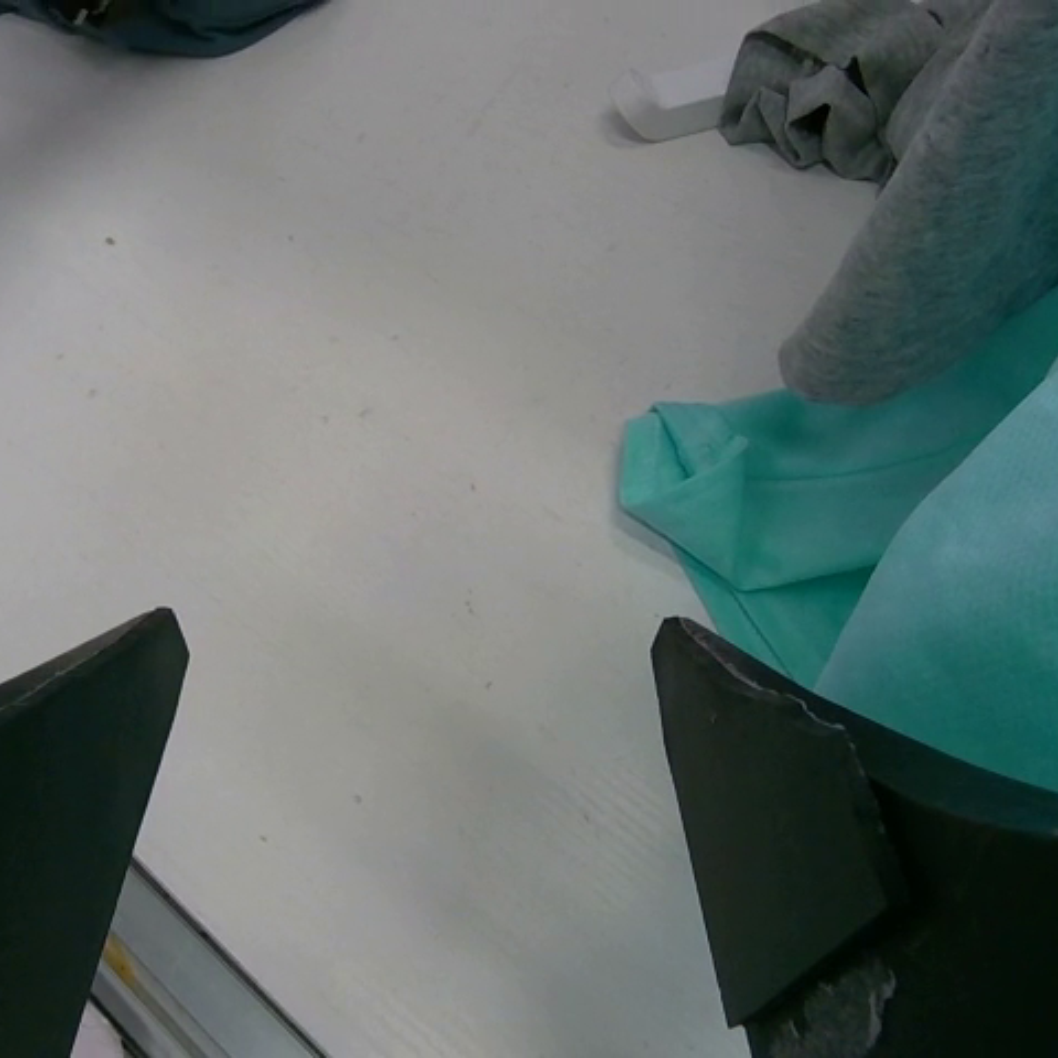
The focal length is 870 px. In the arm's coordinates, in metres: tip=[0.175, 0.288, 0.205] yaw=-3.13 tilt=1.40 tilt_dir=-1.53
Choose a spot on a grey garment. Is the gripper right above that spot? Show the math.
Grey garment: at (1021, 181)
Where the gripper would land: (510, 838)
Gap right in the picture ≈ 0.146 m
Gap up in the picture ≈ 0.125 m
Picture right, in the arm's axes = (cos(yaw), sin(yaw)) = (cos(-3.13), sin(-3.13)) = (-1.000, -0.012)
Picture up, in the arm's axes = (-sin(yaw), cos(yaw)) = (0.012, -1.000)
Move = gap right · picture right + gap up · picture up = 0.146 · (-1.000, -0.012) + 0.125 · (0.012, -1.000) = (-0.144, -0.127) m
New position = tip + move = (0.175, 0.288) + (-0.144, -0.127) = (0.031, 0.161) m
Length of the move = √((-0.144)² + (-0.127)²) = 0.192 m
Lined up (within 0.02 m)? 0.192 ≥ 0.02, so no
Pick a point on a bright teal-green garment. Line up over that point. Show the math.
Bright teal-green garment: at (776, 494)
Where the gripper would land: (510, 838)
Gap right in the picture ≈ 0.113 m
Gap up in the picture ≈ 0.129 m
Picture right, in the arm's axes = (cos(yaw), sin(yaw)) = (cos(-3.13), sin(-3.13)) = (-1.000, -0.012)
Picture up, in the arm's axes = (-sin(yaw), cos(yaw)) = (0.012, -1.000)
Move = gap right · picture right + gap up · picture up = 0.113 · (-1.000, -0.012) + 0.129 · (0.012, -1.000) = (-0.111, -0.130) m
New position = tip + move = (0.175, 0.288) + (-0.111, -0.130) = (0.064, 0.158) m
Length of the move = √((-0.111)² + (-0.130)²) = 0.171 m
Lined up before the move (within 0.02 m)? 0.171 ≥ 0.02, so no
